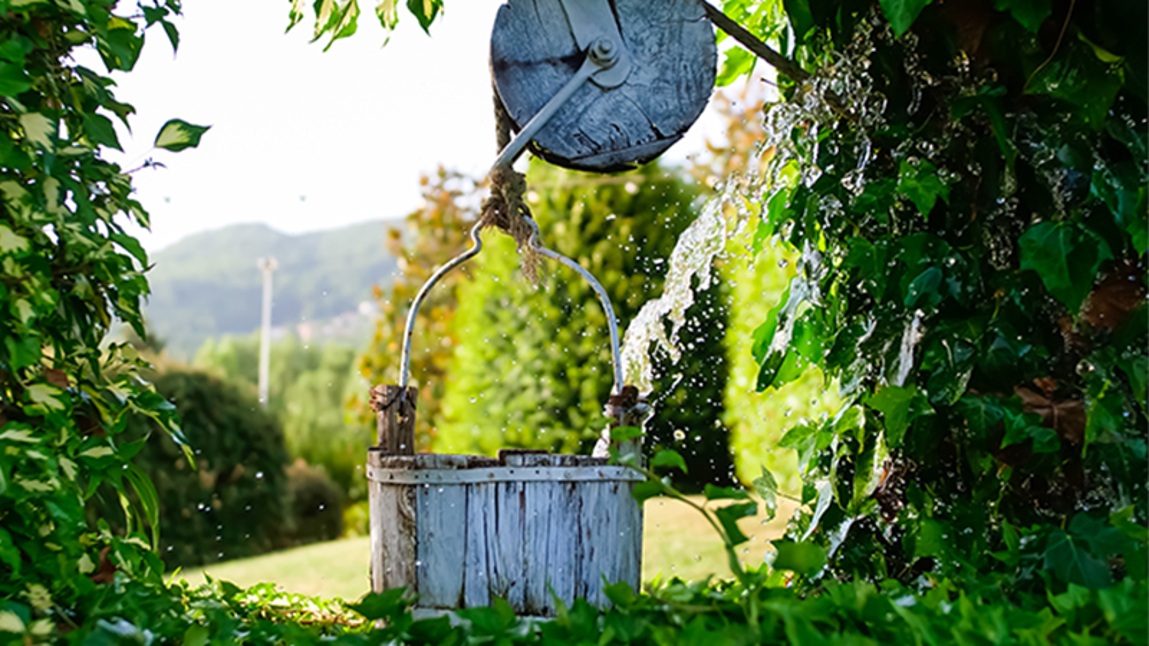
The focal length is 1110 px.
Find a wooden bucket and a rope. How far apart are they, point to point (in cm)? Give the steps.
Wooden bucket: at (496, 524), depth ≈ 117.2 cm
Rope: at (510, 198), depth ≈ 126.3 cm
Difference across the image ≈ 35.4 cm
Depth difference = 126.3 - 117.2 = 9.1 cm
Total distance = √(difference across the image² + depth difference²) = √(35.4² + 9.1²) = 36.6 cm
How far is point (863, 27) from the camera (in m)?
1.216
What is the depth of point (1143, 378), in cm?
109.3
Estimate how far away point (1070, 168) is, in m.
1.127
